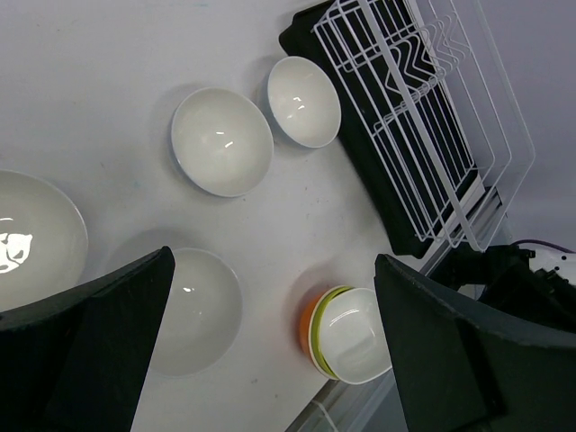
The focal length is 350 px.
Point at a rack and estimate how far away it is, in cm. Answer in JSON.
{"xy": [441, 116], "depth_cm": 65.6}
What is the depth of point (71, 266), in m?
0.291
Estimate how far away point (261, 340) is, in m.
0.438
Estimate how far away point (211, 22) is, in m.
0.443
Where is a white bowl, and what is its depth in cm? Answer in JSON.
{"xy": [222, 143], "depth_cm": 40.9}
